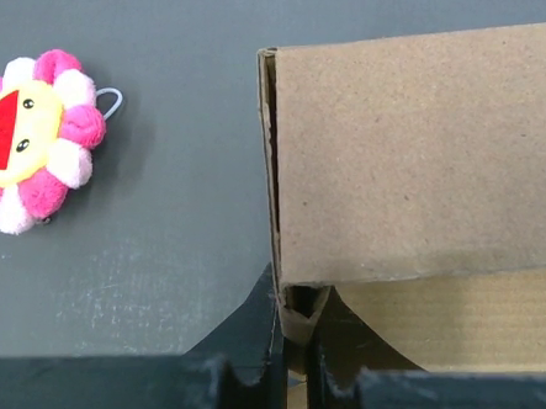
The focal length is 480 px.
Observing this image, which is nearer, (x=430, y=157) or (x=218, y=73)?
(x=430, y=157)

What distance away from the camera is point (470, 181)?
0.240ft

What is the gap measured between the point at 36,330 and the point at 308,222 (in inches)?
5.60

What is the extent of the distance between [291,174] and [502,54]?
42 millimetres

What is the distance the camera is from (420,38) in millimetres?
84

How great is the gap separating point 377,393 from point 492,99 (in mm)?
62

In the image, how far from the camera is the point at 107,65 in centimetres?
19.6

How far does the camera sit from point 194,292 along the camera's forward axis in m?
0.172

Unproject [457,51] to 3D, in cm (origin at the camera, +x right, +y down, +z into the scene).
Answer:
(3.2, -2.7, 8.2)

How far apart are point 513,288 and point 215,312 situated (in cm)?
10.0

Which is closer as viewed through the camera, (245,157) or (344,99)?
(344,99)

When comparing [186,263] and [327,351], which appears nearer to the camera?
[327,351]

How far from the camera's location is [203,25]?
0.641ft

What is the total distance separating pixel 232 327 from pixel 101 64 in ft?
0.474

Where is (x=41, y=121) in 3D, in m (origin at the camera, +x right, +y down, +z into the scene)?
(-0.079, -0.028, 0.168)

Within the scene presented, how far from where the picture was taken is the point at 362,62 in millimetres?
84

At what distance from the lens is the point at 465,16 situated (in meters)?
0.183

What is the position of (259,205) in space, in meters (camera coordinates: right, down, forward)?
(-0.005, 0.000, 0.176)

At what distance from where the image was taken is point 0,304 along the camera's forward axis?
179 mm

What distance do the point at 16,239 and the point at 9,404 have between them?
17.1 centimetres

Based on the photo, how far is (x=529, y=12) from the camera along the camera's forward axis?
0.592 ft
